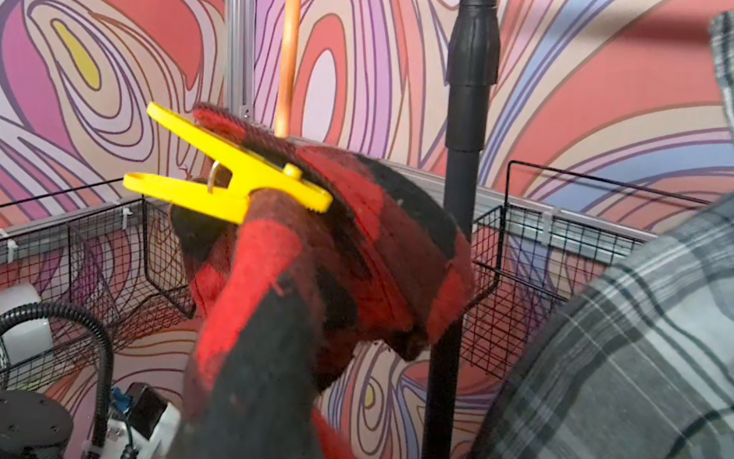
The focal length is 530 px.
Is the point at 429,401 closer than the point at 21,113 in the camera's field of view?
Yes

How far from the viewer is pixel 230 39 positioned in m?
0.771

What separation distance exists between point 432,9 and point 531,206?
24.1 cm

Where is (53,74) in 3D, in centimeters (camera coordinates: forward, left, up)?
(57.0, 39.0, 17.7)

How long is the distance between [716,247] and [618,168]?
0.399m

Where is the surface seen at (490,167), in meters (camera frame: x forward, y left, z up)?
(0.650, -0.134, 0.072)

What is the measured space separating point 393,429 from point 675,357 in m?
0.674

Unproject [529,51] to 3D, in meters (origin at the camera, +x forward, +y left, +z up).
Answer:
(0.595, -0.168, 0.182)

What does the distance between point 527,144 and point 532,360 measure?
44.6cm

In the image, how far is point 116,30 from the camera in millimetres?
620

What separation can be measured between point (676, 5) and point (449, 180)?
0.946 ft

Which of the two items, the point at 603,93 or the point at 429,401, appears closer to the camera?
the point at 429,401

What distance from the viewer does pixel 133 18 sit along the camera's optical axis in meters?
0.634

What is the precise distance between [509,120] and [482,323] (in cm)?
23.1

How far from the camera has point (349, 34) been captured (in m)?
0.704

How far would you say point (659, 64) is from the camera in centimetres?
53.5

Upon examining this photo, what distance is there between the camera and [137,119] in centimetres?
68.4

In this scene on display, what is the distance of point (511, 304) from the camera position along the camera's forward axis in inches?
26.60

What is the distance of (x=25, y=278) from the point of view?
0.596 metres

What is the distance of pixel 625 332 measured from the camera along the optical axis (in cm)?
19.5
